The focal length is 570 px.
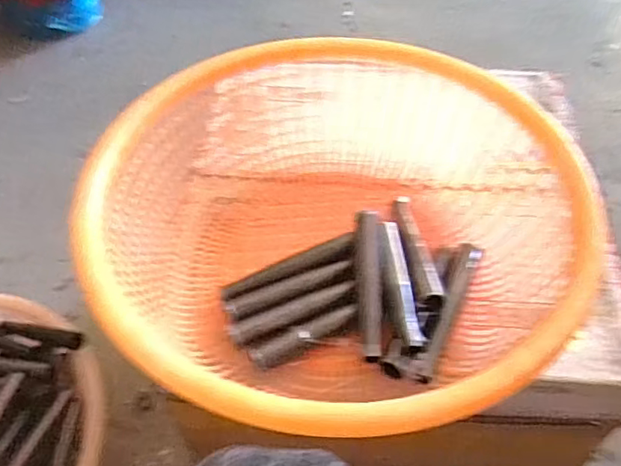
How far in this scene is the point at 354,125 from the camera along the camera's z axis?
0.622 metres

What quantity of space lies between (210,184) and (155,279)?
0.140 metres

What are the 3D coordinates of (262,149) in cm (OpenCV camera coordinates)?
(-5.3, -9.2, 62.0)

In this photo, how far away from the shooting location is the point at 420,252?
521mm

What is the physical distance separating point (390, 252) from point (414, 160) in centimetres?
14.6

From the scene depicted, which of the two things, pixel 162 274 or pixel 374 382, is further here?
pixel 162 274

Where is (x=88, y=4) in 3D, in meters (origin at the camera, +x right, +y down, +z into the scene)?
(-0.516, -0.531, 1.314)

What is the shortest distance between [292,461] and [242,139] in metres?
0.416

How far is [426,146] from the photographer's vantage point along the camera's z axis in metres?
0.614

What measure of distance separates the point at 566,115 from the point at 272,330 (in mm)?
451

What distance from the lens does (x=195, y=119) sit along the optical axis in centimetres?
56.0

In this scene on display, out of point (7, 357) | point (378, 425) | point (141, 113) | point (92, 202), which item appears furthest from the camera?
point (7, 357)

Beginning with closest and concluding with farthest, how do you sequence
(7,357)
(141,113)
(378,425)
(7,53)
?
(378,425)
(141,113)
(7,357)
(7,53)

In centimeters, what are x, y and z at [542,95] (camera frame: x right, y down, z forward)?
(28.9, -17.2, 70.7)

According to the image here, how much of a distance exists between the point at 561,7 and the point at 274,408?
1.329m

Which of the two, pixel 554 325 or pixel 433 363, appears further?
pixel 433 363

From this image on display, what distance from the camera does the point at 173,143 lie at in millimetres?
550

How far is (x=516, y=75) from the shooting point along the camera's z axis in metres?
0.743

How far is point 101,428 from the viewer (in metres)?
0.639

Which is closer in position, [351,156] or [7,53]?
[351,156]

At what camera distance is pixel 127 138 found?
49.8 centimetres

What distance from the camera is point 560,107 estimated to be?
68.7cm

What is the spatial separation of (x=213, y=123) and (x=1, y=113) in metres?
0.766
